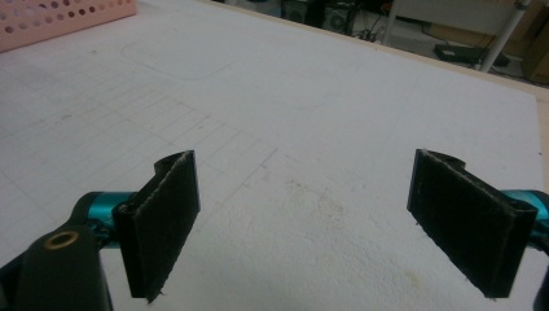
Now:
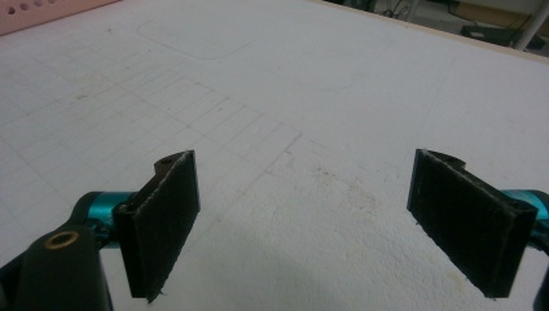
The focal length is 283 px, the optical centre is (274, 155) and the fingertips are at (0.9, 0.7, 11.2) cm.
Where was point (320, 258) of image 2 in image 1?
[291, 262]
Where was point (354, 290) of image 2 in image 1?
[321, 291]
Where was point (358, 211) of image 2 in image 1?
[327, 219]
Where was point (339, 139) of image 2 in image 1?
[311, 153]
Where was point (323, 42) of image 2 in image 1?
[298, 63]
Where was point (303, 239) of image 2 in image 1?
[276, 245]
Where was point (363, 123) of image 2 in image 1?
[333, 139]
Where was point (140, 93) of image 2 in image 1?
[124, 113]
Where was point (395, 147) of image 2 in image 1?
[362, 160]
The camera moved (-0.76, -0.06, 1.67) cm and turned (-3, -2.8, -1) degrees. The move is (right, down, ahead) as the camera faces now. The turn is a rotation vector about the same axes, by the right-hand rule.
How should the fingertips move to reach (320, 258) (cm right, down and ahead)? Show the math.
In image 1: (291, 262)
Lens distortion: small
With the camera's turn undone = (291, 262) rotated by (3, 2.8, 1) degrees = (303, 246)
Disparity in x = 303 - 320 = -17 px
Pixels from centre = 303 - 274 = 29 px
Depth = (focal length × move right - pixels from centre × move ahead) / disparity = (283 × (-0.76) - 29 × 1.67) / (-17) = (-215.08 - 48.43) / (-17) = -263.51 / (-17) = 15.5 cm
Right of the camera = (x - centre x) × depth / focal length = (320 - 274) × 15.5 / 283 = 2.5 cm
Down from the camera = (y - centre y) × depth / focal length = (258 - 155) × 15.5 / 283 = 5.6 cm
Offset = (right, down, depth) - fingertips = (2.5, 5.6, 15.5) - (0.9, 0.7, 11.2) = (1.6, 4.9, 4.3) cm
If I closed now, would that point be between the fingertips? no
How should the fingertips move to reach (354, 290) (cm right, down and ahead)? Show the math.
In image 1: (321, 291)
Lens distortion: small
With the camera's turn undone = (321, 291) rotated by (3, 2.8, 1) degrees = (332, 275)
Disparity in x = 332 - 354 = -22 px
Pixels from centre = 332 - 274 = 58 px
Depth = (focal length × move right - pixels from centre × move ahead) / disparity = (283 × (-0.76) - 58 × 1.67) / (-22) = (-215.08 - 96.86) / (-22) = -311.94 / (-22) = 14.2 cm
Right of the camera ≈ 4.1 cm
Down from the camera ≈ 6.9 cm
Offset = (right, down, depth) - fingertips = (4.1, 6.9, 14.2) - (0.9, 0.7, 11.2) = (3.2, 6.2, 3.0) cm
If I closed now, would that point be between the fingertips? no
